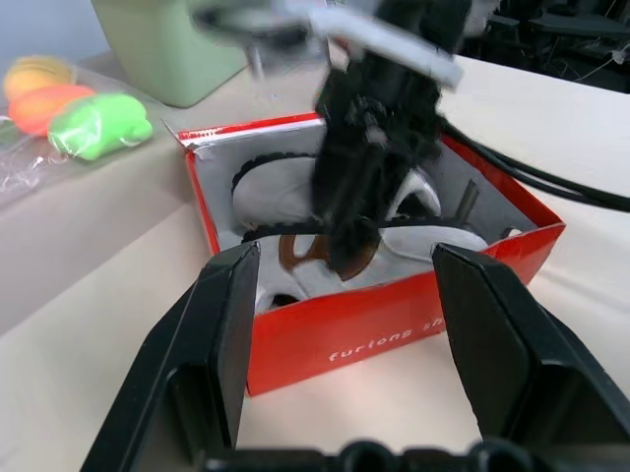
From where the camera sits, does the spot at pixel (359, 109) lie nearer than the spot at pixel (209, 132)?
Yep.
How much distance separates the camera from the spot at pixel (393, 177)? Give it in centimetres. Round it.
Roughly 20 cm.
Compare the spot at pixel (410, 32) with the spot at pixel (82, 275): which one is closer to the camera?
The spot at pixel (410, 32).
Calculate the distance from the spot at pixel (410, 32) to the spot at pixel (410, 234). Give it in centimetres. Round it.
Roughly 11 cm.
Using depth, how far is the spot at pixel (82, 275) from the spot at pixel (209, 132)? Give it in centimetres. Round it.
Roughly 14 cm.
